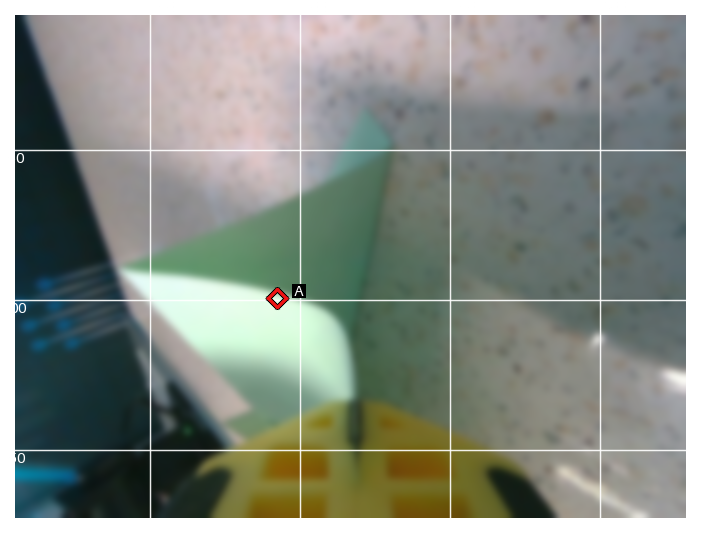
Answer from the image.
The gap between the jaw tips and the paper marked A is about 3.5 cm.
